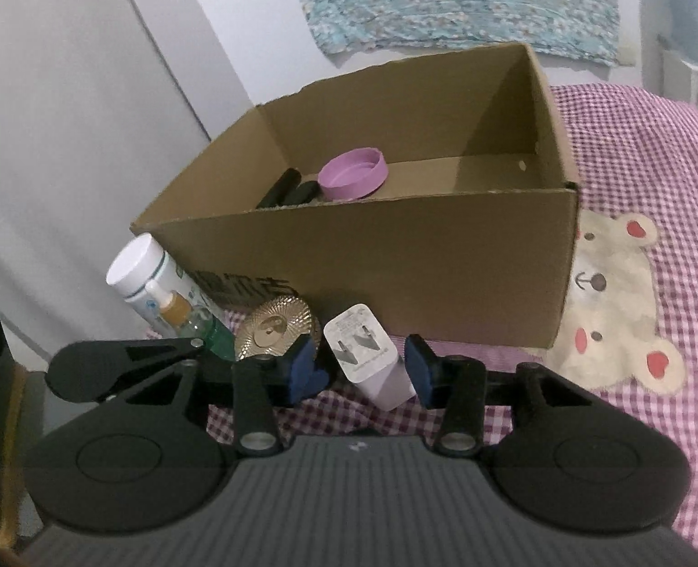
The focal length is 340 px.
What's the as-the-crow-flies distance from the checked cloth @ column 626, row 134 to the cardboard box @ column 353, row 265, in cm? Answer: My estimate is 37.0 centimeters.
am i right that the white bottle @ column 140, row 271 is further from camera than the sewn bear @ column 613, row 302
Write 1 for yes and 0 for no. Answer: 1
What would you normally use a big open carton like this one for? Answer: Storing or carrying things
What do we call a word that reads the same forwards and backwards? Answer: It is called a palindrome.
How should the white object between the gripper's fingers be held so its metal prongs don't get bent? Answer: By its white plastic body
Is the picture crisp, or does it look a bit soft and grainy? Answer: A bit soft and grainy
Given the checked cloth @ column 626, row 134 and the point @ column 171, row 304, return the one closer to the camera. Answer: The point @ column 171, row 304 is nearer.
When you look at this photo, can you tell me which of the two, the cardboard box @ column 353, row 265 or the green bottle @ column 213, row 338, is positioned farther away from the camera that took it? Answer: The green bottle is the farther one.
